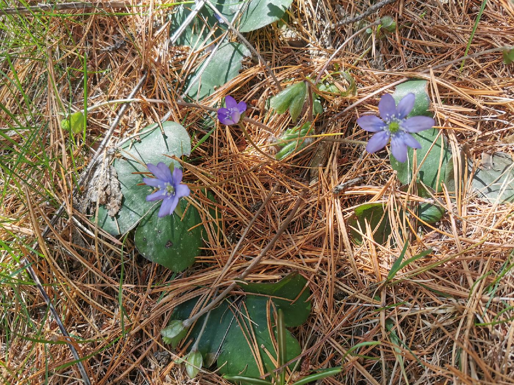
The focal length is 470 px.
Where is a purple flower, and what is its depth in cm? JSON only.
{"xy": [394, 125], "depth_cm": 17.6}
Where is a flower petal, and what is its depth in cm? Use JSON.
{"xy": [417, 124], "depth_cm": 17.1}
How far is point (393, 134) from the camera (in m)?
0.18
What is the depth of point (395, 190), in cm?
19.5
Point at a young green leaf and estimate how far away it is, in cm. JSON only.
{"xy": [290, 99], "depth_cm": 19.7}
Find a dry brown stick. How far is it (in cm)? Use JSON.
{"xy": [250, 267], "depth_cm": 18.9}
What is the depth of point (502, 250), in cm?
17.2
